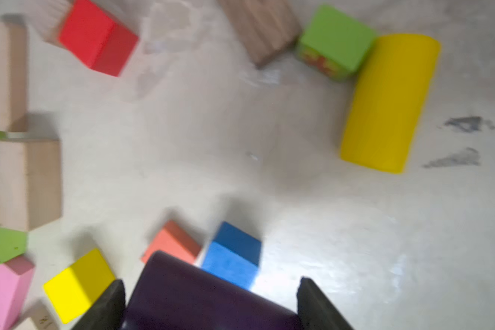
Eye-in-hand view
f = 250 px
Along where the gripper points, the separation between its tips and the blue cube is 39 mm.
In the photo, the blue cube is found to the right of the gripper.
